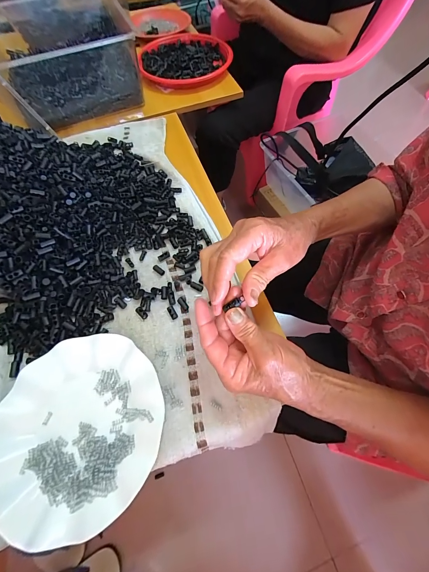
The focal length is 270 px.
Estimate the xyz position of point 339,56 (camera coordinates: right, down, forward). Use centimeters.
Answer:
(34.4, -63.5, 61.0)

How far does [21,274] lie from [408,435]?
476mm

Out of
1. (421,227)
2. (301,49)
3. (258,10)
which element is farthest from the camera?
(301,49)

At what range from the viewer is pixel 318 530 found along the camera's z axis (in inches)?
27.90

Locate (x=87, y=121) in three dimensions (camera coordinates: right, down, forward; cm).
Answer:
(-27.7, -37.0, 54.4)

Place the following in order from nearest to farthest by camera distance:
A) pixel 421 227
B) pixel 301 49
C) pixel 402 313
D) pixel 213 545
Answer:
pixel 421 227
pixel 402 313
pixel 301 49
pixel 213 545

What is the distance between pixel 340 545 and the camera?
68.9cm

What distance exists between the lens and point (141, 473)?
0.31 m

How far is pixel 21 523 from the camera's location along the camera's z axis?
0.31m

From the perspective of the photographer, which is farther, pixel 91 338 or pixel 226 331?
pixel 91 338

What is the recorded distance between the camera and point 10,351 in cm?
38.2

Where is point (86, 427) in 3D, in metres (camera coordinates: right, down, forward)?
(-0.144, 0.152, 0.343)

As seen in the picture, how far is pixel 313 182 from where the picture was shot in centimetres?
72.9

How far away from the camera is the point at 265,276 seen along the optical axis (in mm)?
273

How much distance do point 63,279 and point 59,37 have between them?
2.505 ft

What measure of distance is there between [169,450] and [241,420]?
0.09 metres

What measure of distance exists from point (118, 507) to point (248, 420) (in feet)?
0.48

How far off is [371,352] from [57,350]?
1.315ft

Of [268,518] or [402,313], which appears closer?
[402,313]

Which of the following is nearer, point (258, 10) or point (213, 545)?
point (258, 10)

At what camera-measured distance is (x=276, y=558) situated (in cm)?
69.5

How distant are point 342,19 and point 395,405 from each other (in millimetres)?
850

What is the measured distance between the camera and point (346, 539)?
694 millimetres
